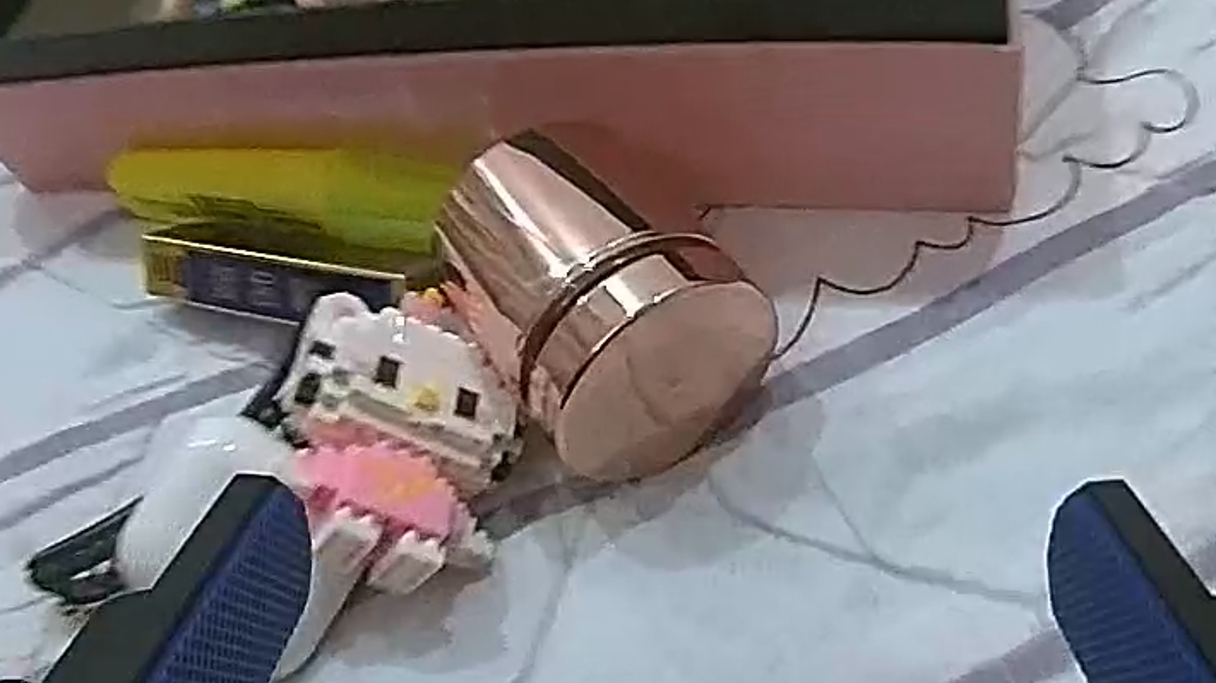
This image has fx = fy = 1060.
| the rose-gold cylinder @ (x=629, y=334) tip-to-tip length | 6.5 cm |
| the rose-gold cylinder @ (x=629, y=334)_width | 3.6 cm |
